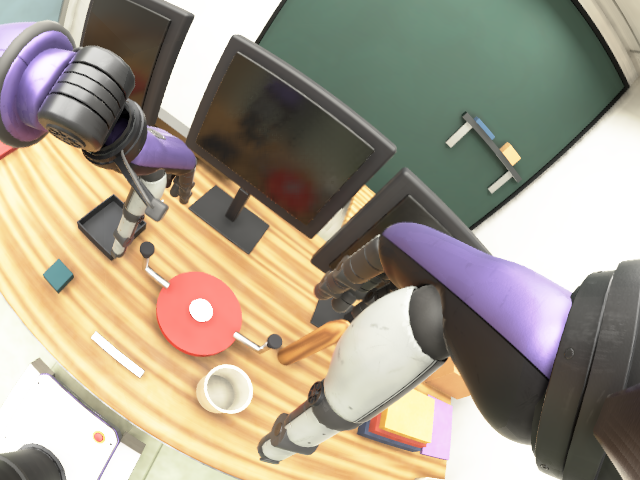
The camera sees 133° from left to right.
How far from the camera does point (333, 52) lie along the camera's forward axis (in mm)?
1412

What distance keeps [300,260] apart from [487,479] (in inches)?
46.50

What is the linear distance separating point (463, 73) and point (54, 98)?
1.786m

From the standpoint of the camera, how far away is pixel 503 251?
1457 millimetres

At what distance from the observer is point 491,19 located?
100.2 cm

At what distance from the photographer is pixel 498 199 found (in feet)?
5.433

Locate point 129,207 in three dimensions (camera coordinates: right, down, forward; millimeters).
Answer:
(-292, -50, 351)

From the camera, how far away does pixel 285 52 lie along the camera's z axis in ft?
4.834

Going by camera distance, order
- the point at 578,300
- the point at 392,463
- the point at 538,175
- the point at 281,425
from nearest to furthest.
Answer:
1. the point at 578,300
2. the point at 281,425
3. the point at 392,463
4. the point at 538,175

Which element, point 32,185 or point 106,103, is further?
point 32,185

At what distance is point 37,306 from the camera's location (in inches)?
14.25

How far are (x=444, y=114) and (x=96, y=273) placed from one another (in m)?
1.824

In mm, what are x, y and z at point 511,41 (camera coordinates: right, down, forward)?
(1122, -1164, 1036)

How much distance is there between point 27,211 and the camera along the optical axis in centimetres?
42.6

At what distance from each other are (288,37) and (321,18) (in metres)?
0.246

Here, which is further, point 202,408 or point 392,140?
point 392,140

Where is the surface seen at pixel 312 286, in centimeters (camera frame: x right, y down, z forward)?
(-2.5, 15.2, 89.2)

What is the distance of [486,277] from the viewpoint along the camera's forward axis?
0.097m

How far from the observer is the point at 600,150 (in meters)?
0.989

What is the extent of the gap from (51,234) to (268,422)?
2.349 feet

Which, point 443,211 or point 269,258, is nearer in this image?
point 443,211

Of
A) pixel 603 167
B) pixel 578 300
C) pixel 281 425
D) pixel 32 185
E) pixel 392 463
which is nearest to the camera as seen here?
pixel 578 300

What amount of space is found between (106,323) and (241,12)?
1.939m
